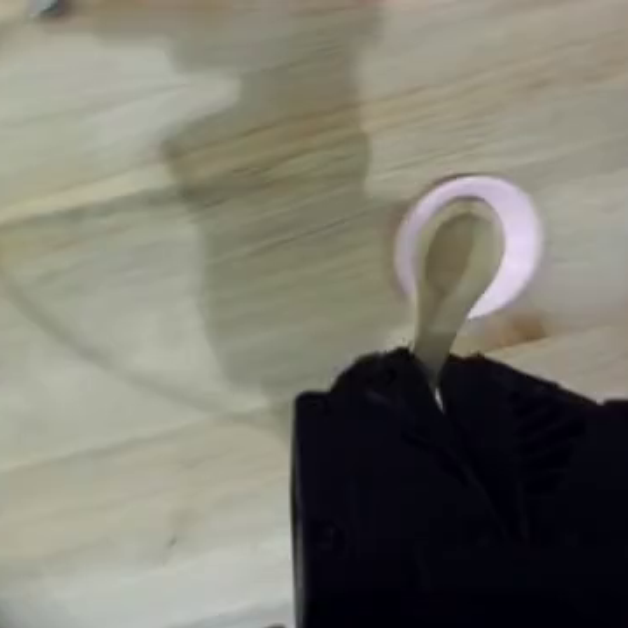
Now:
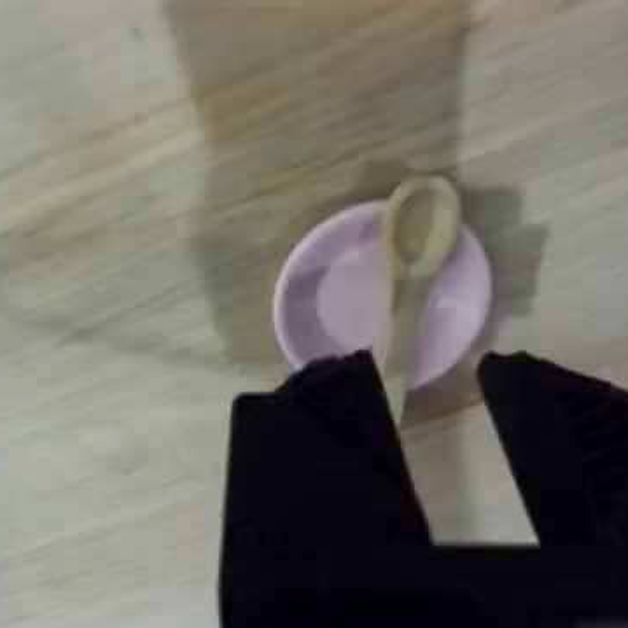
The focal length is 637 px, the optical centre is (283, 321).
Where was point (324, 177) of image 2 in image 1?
[441, 160]
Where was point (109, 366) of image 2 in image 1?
[279, 275]
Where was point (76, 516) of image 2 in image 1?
[223, 398]
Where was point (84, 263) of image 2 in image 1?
[283, 197]
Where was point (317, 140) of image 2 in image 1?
[440, 136]
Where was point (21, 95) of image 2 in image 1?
[276, 84]
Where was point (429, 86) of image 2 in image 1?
[510, 112]
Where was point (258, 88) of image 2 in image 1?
[411, 99]
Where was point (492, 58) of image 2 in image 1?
[547, 100]
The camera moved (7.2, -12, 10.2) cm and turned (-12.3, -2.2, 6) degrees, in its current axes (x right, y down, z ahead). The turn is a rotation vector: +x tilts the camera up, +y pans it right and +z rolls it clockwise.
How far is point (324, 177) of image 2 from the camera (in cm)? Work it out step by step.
In image 1: (441, 160)
Lens distortion: small
Corrected for the turn = (441, 160) rotated by (12.3, 2.2, -6) degrees = (455, -18)
Disparity in y = -18 - 177 = -195 px
Pixels from centre = -18 - 321 = -339 px
Depth = (focal length * move down - pixels from centre * move ahead) / disparity = (637 * (-12) - (-339) * 10.2) / (-195) = (-7644 - (-3457.8)) / (-195) = -4186.2 / (-195) = 21.5 cm
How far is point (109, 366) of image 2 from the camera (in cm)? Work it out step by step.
In image 1: (279, 275)
Lens distortion: small
Corrected for the turn = (279, 275) rotated by (12.3, 2.2, -6) degrees = (291, 133)
Disparity in y = 133 - 366 = -233 px
Pixels from centre = 133 - 321 = -188 px
Depth = (focal length * move down - pixels from centre * move ahead) / disparity = (637 * (-12) - (-188) * 10.2) / (-233) = (-7644 - (-1917.6)) / (-233) = -5726.4 / (-233) = 24.6 cm
